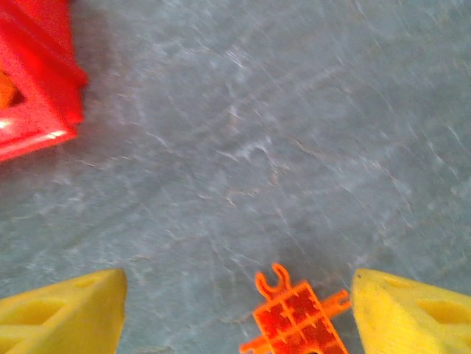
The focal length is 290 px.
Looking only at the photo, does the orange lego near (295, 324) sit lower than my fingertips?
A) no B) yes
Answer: B
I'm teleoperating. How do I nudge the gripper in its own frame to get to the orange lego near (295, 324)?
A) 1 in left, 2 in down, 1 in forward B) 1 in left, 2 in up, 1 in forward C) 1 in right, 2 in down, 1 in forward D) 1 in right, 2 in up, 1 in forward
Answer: C
